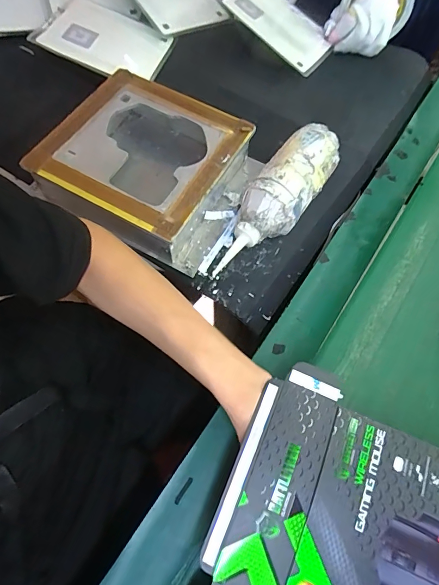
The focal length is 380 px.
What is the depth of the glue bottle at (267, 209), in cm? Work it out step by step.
Opposite edges: (325, 125), (212, 277)
True span ~ 23.4 cm
Span in pixels = sqrt((325 - 212)**2 + (277 - 125)**2) = 189 px
Depth = focal length * true span / span in pixels = 380 * 23.4 / 189 = 47.0 cm
